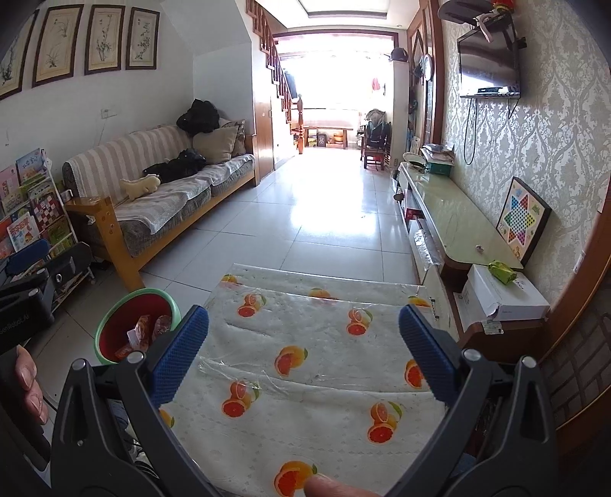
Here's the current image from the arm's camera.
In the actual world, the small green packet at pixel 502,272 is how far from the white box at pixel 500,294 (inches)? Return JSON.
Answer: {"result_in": 4.3}
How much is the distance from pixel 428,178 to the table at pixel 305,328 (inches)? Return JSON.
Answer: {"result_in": 62.1}
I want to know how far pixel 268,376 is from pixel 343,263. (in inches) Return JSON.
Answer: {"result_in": 41.7}
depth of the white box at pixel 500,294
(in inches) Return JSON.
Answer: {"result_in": 20.8}
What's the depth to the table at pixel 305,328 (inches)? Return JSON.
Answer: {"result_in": 18.4}
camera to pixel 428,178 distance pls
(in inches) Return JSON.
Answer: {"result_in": 61.4}
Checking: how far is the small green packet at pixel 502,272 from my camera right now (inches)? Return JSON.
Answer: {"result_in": 23.1}
